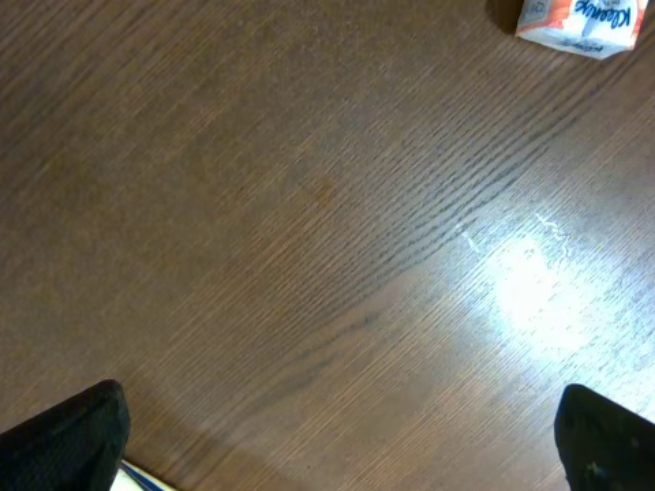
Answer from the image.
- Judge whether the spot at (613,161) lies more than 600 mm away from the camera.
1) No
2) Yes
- 1) No
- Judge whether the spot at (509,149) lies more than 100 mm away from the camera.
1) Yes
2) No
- 1) Yes
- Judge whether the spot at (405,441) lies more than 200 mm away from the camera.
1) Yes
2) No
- 1) Yes
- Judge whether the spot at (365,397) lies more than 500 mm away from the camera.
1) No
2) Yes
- 1) No
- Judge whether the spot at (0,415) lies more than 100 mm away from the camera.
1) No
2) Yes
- 2) Yes
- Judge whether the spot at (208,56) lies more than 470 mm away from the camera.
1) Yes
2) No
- 2) No
